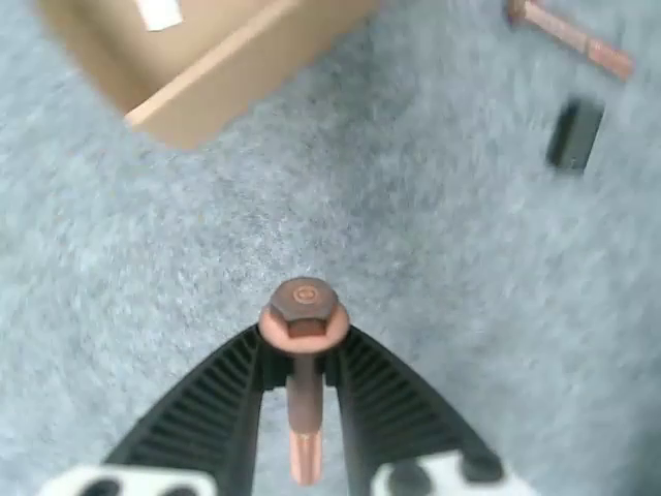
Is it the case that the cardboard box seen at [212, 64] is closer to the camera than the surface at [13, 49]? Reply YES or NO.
YES
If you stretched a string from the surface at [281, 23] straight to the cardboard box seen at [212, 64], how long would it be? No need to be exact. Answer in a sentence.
The segment joining the surface at [281, 23] and the cardboard box seen at [212, 64] has a length of 36 millimetres.
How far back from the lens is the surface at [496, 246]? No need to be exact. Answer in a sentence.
The surface at [496, 246] is at a depth of 264 millimetres.
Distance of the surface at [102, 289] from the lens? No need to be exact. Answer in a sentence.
From the lens, the surface at [102, 289] is about 283 millimetres away.
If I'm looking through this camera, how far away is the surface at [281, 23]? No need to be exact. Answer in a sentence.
Judging by eye, the surface at [281, 23] is 207 millimetres from the camera.
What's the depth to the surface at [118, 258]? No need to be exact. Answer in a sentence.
The estimated depth of the surface at [118, 258] from the camera is 282 millimetres.
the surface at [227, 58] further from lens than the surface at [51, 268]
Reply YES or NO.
NO
